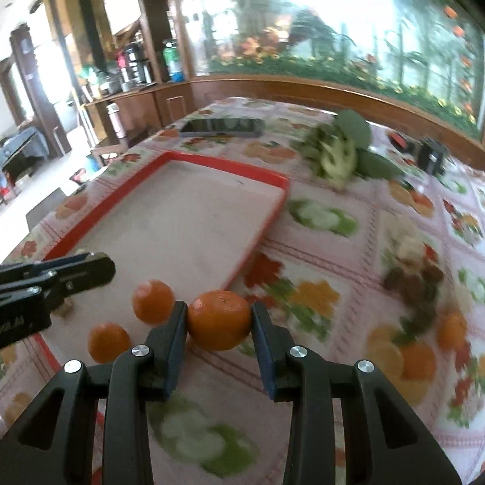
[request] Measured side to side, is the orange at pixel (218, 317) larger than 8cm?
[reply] no
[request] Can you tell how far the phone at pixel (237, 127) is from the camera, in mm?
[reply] About 403mm from the camera.
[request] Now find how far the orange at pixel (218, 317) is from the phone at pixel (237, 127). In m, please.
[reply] Around 0.405m, point to point.
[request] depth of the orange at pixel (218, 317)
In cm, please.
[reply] It's about 10.4cm away.
